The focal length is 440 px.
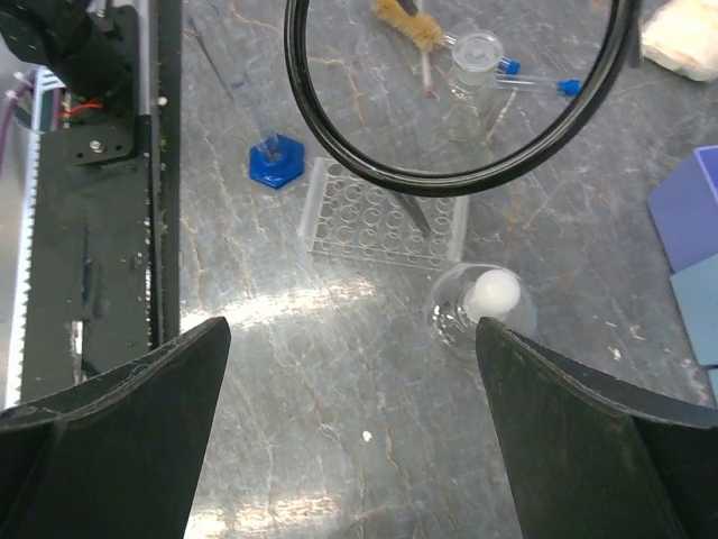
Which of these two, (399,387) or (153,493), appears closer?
(153,493)

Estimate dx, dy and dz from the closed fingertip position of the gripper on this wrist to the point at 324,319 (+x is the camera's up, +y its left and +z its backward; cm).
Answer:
(-2.0, 2.5, -21.8)

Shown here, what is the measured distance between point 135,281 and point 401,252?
0.784ft

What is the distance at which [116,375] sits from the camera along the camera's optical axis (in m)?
0.097

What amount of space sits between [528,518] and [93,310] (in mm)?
393

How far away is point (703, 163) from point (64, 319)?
0.531 meters

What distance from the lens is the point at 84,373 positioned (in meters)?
0.366

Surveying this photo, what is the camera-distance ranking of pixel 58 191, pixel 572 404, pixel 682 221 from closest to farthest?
pixel 572 404 → pixel 682 221 → pixel 58 191

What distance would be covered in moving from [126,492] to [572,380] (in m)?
0.092

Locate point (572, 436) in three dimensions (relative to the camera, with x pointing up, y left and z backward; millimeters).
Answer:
(-32, -42, -84)

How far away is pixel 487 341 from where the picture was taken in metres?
0.138

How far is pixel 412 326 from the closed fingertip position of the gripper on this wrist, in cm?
21.6

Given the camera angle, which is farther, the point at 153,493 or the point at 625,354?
the point at 625,354

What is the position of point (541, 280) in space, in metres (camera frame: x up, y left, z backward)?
(-0.008, -0.152, -0.360)

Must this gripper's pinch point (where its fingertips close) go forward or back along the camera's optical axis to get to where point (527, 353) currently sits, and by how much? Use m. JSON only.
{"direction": "back", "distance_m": 0.040}

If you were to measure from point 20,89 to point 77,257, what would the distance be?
0.226 meters

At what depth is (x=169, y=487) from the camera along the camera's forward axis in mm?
104

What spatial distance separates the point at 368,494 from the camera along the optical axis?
323mm

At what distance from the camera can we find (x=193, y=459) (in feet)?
0.389

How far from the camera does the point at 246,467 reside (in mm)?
337

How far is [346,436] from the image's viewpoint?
13.28 inches

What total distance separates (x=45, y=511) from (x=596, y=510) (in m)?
0.090

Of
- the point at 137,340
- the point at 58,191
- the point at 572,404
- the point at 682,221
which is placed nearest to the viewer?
the point at 572,404

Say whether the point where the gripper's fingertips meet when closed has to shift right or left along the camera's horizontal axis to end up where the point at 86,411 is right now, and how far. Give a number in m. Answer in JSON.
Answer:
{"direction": "left", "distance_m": 0.045}

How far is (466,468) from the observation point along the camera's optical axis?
1.058 feet

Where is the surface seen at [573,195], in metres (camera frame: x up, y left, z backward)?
(0.065, -0.189, -0.379)

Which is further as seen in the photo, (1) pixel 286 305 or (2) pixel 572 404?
(1) pixel 286 305
